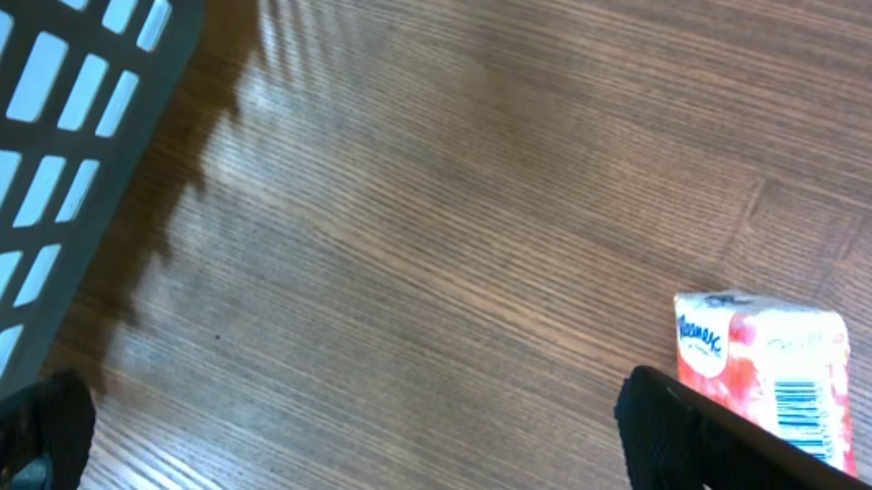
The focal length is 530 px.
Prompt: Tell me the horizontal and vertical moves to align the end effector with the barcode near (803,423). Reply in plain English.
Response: Pointing the fingers straight at the barcode near (803,423) calls for a shift of 13.5 centimetres to the right and 5.6 centimetres down.

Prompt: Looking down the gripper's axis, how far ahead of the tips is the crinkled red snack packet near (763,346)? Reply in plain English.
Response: The remaining forward travel before the fingers are even with the crinkled red snack packet near (763,346) is 5.7 centimetres.

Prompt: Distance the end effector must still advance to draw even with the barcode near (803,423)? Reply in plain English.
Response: Ignoring sideways offset, the barcode near (803,423) is ahead of the fingertips along the gripper's axis by 4.4 centimetres.

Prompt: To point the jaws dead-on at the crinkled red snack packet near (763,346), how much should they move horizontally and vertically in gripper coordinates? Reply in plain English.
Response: To center the crinkled red snack packet near (763,346) on the tool axis, the gripper moves 12.6 centimetres to the right and 3.7 centimetres down.

